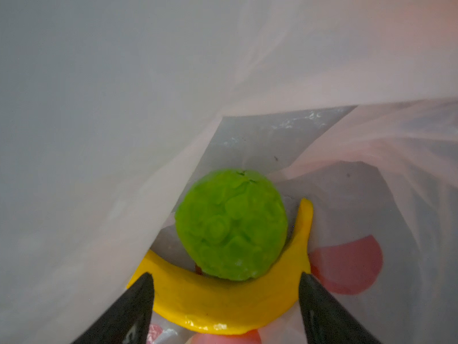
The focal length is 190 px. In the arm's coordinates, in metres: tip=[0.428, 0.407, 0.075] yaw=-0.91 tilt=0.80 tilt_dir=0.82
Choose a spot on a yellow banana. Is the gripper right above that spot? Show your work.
Yellow banana: at (223, 310)
Going straight down, the gripper lands at: (236, 269)
Gap right in the picture ≈ -0.011 m
Gap up in the picture ≈ -0.026 m
Picture right, in the arm's axes = (cos(yaw), sin(yaw)) = (cos(-0.91), sin(-0.91)) = (0.614, -0.790)
Picture up, in the arm's axes = (-sin(yaw), cos(yaw)) = (0.790, 0.614)
Move = gap right * picture right + gap up * picture up = -0.011 * (0.614, -0.790) + (-0.026) * (0.790, 0.614) = (-0.027, -0.007) m
Target = tip + move = (0.428, 0.407) + (-0.027, -0.007) = (0.401, 0.400) m
Distance to move = sqrt((-0.027)^2 + (-0.007)^2) = 0.028 m
Lined up (within 0.02 m)? 0.028 >= 0.02, so no
